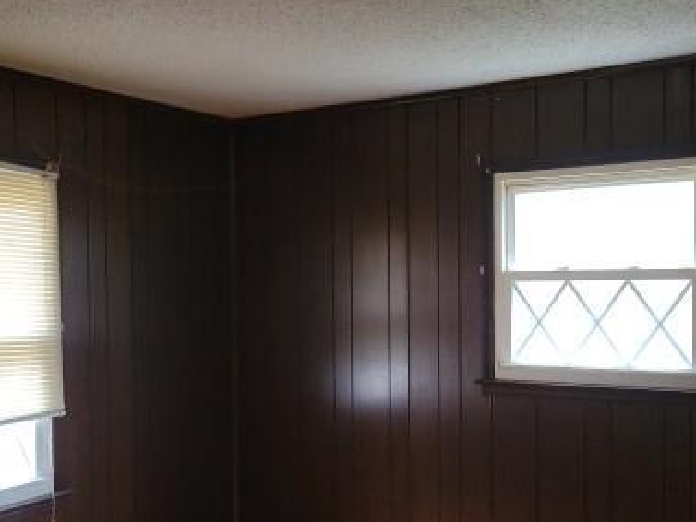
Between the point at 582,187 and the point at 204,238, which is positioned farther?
the point at 204,238

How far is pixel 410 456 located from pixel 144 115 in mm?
1978

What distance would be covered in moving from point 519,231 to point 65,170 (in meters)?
1.92

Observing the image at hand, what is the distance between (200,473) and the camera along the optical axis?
4127mm

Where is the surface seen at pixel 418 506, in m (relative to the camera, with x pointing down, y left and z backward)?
(1.12, -0.32, -3.80)

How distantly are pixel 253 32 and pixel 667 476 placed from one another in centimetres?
226

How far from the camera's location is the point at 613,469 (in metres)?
3.35

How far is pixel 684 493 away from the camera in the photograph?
322 cm

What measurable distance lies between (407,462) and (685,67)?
201 centimetres

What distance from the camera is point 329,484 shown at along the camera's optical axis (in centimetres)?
406

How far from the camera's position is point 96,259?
358cm

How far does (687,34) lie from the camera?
2976 millimetres

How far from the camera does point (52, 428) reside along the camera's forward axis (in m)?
3.33

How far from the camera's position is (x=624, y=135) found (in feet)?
11.1

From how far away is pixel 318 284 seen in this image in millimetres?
4116

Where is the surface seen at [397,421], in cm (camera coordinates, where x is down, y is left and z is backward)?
(74, -23, -386)

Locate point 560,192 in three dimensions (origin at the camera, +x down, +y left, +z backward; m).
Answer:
(-0.28, -0.88, -3.56)

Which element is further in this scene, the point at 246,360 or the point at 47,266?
the point at 246,360

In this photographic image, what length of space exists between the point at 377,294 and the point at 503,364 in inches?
27.1

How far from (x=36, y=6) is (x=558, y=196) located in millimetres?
2132
